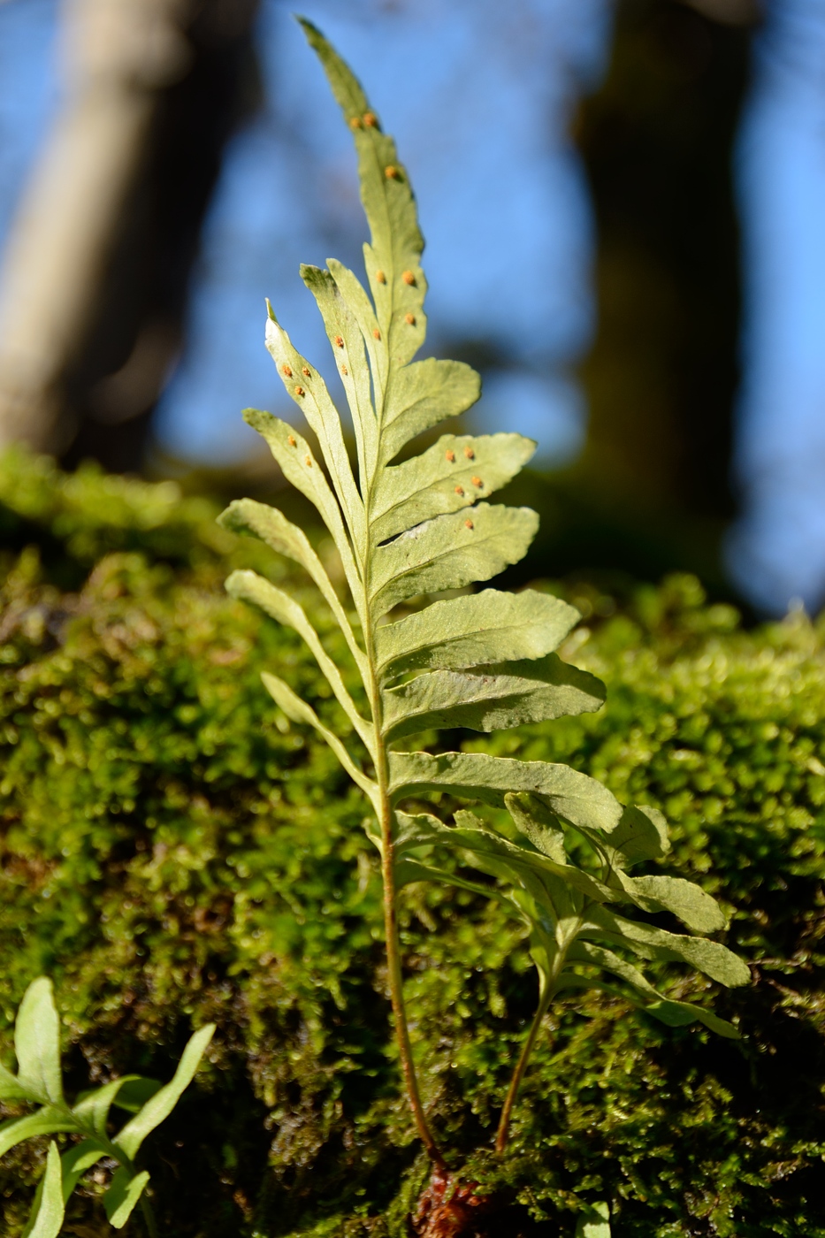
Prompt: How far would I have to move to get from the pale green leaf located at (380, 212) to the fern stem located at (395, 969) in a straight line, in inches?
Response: 3.8 in

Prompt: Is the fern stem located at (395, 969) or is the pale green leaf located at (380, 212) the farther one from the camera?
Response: the fern stem

